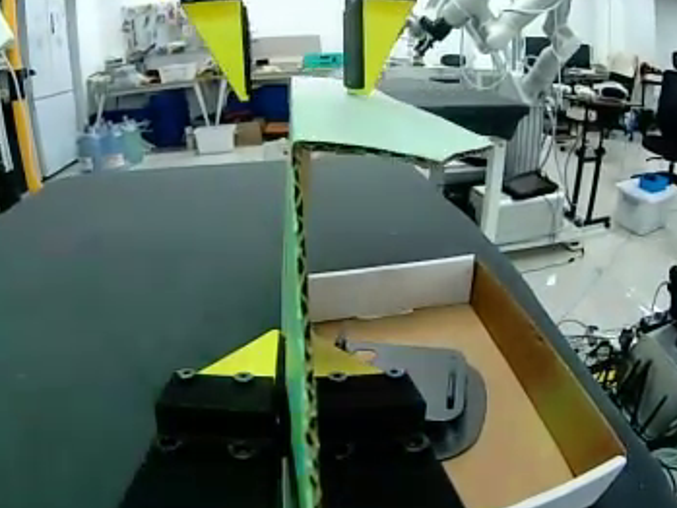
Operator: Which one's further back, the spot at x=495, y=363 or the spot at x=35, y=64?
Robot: spot at x=35, y=64
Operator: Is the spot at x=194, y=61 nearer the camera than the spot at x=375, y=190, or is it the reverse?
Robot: spot at x=375, y=190
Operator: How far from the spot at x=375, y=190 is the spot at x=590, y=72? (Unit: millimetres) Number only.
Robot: 5663
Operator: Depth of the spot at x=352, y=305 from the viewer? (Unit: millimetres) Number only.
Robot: 295
